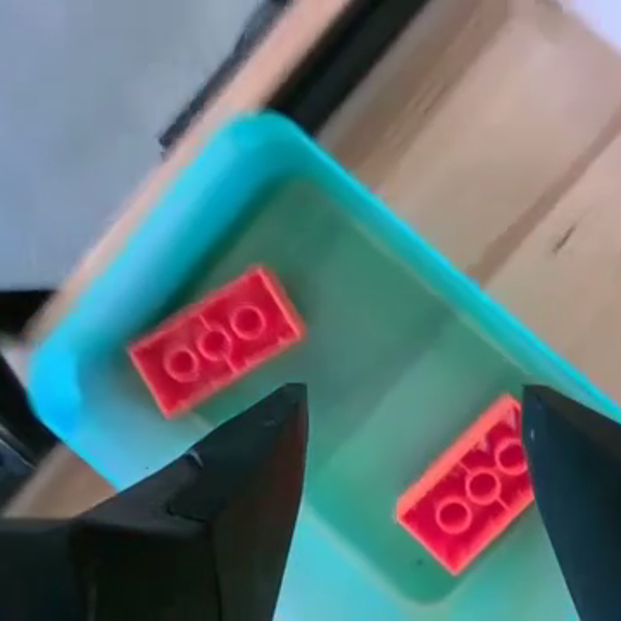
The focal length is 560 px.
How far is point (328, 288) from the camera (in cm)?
23.8
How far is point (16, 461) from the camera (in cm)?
22.6
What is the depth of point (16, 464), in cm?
22.7
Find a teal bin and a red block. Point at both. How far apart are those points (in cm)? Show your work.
Teal bin: at (413, 352), depth ≈ 23.6 cm
Red block: at (240, 326), depth ≈ 22.3 cm
Difference in the image plane ≈ 7.0 cm
Depth difference = 23.6 − 22.3 = 1.3 cm
Straight-line distance = √(difference in the image plane² + depth difference²) = √(7.0² + 1.3²) = 7.1 cm
